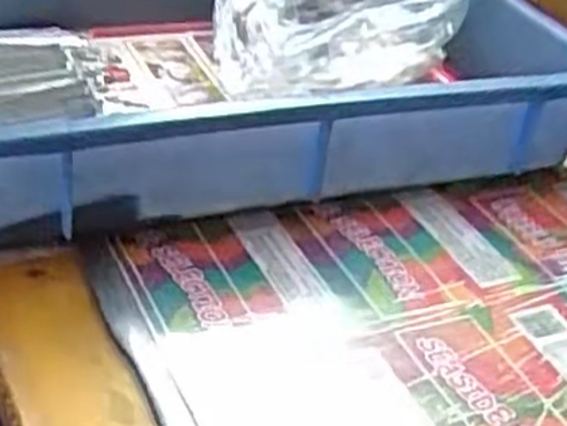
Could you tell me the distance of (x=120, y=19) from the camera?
2.437 ft

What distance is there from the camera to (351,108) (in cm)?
53.3

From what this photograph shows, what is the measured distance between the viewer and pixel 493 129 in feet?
1.93

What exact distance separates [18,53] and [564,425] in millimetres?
439

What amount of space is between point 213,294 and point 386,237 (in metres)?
0.12

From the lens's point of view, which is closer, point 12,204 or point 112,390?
point 112,390

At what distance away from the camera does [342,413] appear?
437mm

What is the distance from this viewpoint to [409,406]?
0.45 meters

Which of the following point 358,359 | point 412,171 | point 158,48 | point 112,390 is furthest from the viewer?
point 158,48

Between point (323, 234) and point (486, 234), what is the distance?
0.10 meters

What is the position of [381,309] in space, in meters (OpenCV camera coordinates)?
(0.053, 0.052, 0.515)

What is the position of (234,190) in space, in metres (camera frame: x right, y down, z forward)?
(-0.029, -0.013, 0.546)

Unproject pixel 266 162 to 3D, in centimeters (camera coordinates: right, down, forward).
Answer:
(-1.0, -2.8, 53.4)

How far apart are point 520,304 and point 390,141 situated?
0.396ft

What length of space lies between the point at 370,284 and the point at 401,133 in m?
0.10

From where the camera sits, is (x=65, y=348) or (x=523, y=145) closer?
(x=65, y=348)

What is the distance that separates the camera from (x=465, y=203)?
1.988ft

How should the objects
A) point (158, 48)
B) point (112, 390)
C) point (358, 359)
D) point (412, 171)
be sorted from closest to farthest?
point (112, 390), point (358, 359), point (412, 171), point (158, 48)

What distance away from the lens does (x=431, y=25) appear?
69.8 centimetres

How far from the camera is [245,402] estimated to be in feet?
1.43

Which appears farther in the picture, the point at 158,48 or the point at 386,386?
the point at 158,48

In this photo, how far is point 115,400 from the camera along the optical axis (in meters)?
0.42

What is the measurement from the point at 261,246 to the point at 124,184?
88mm
